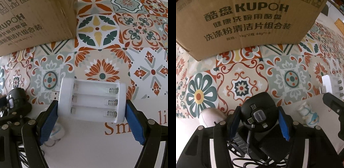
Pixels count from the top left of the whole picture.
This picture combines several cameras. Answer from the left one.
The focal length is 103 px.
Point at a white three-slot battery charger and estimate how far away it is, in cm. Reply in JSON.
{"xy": [91, 99], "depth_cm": 11.1}
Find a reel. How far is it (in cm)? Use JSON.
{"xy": [17, 95], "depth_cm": 14.3}
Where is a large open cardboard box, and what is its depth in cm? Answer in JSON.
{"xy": [28, 18], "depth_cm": 11.7}
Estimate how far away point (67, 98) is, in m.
0.107
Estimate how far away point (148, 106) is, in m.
0.140
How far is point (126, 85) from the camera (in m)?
0.154
